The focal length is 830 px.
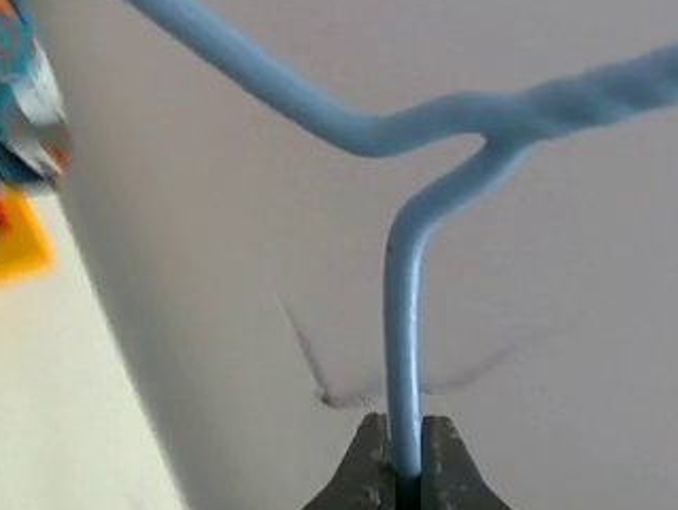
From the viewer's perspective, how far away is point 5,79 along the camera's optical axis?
19.91 inches

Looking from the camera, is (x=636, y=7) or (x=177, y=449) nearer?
(x=636, y=7)

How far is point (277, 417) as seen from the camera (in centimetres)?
91.4

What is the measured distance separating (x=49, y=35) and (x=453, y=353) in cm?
54.9

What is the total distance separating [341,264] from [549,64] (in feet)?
0.921

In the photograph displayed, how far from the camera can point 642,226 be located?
2.445 feet

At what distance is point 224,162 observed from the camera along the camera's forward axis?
0.892 m

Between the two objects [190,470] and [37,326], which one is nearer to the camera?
[37,326]

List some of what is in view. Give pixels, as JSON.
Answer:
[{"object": "light blue wire hanger", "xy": [409, 253]}]

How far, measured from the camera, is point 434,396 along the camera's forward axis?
0.842 metres

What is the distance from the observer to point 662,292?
74.6cm

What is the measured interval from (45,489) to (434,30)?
534 mm

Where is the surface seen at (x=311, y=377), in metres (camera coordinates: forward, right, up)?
(0.892, -0.029, -0.127)

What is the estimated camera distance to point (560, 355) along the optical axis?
0.790m

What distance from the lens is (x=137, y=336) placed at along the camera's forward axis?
93.8 centimetres

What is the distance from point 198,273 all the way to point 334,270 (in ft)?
0.520

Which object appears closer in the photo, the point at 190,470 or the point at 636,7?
the point at 636,7

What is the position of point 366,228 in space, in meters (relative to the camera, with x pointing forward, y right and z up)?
(0.845, 0.029, 0.030)
